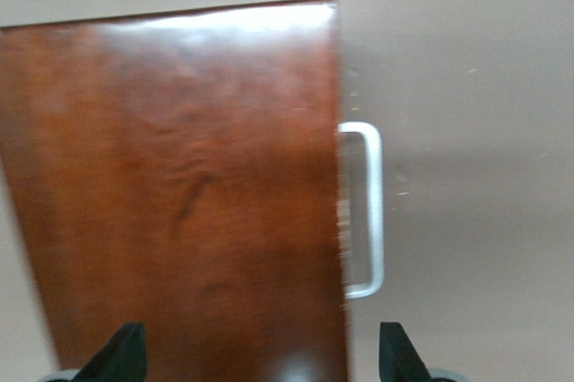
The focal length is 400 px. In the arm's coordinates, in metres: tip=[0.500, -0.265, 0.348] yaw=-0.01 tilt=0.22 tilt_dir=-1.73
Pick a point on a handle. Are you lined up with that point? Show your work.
Handle: at (375, 209)
Spot straight below the gripper: (280, 212)
Gap right in the picture ≈ 0.112 m
Gap up in the picture ≈ -0.077 m
Picture right, in the arm's axes = (cos(yaw), sin(yaw)) = (cos(-0.01), sin(-0.01)) = (1.000, -0.010)
Picture up, in the arm's axes = (-sin(yaw), cos(yaw)) = (0.010, 1.000)
Move = gap right × picture right + gap up × picture up = 0.112 × (1.000, -0.010) + (-0.077) × (0.010, 1.000) = (0.111, -0.078) m
New position = tip + move = (0.500, -0.265) + (0.111, -0.078) = (0.611, -0.343) m
Distance to move = √(0.111² + (-0.078)²) = 0.136 m
Lined up (within 0.02 m)? 0.136 ≥ 0.02, so no
